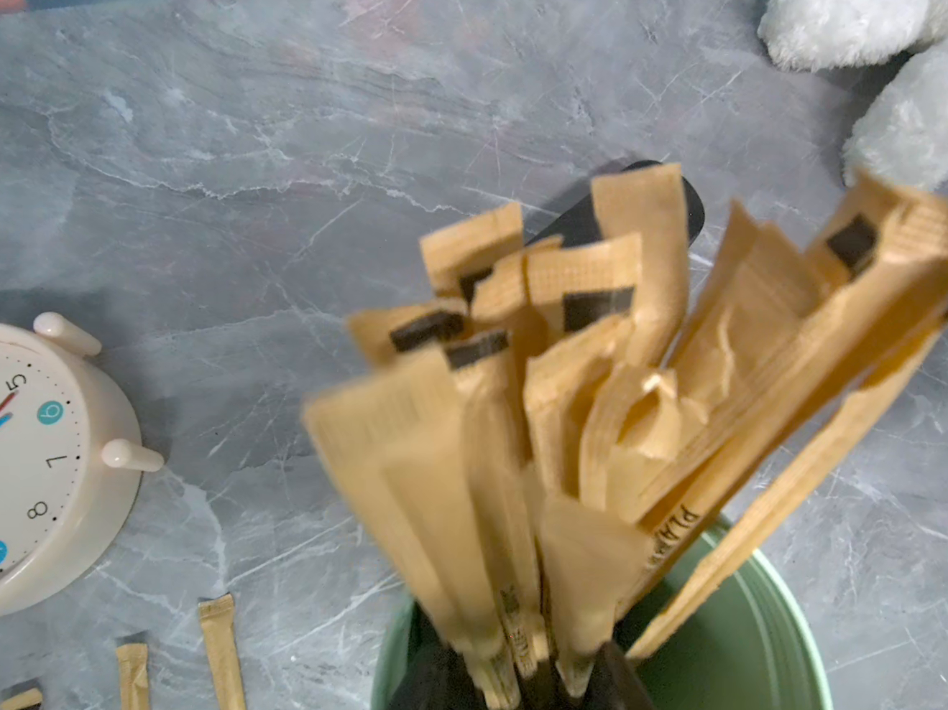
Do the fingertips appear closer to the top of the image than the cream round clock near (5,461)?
no
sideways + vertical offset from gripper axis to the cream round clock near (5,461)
23.0 centimetres to the left; 3.3 centimetres down
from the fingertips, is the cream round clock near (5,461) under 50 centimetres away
yes
